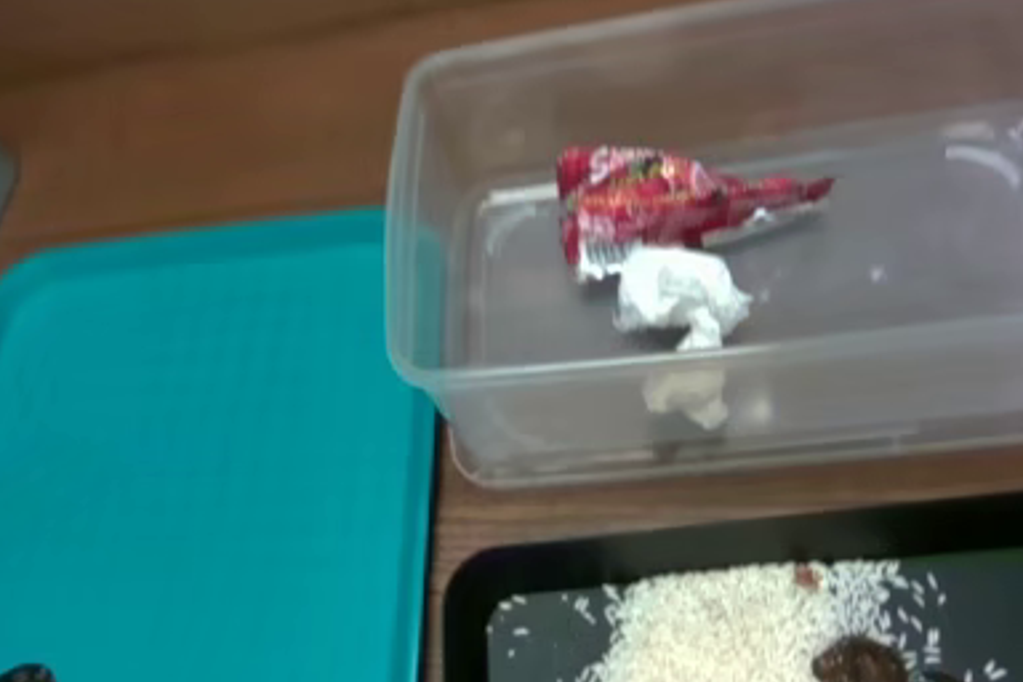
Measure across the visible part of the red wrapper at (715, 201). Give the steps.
Physical size ≈ 13.4 cm
Opposite edges: (563, 215), (831, 191)
Apparent size = sqrt((831 - 563)^2 + (215 - 191)^2) = 269 px
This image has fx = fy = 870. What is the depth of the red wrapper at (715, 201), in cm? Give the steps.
Distance = focal length * physical size / apparent size = 870 * 13.4 / 269 = 43.3 cm
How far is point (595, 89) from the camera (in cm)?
42.4
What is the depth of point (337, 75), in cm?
59.1
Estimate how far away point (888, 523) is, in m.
0.341
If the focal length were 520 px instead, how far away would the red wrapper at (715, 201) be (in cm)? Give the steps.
Distance = focal length * physical size / apparent size = 520 * 13.4 / 269 = 25.9 cm
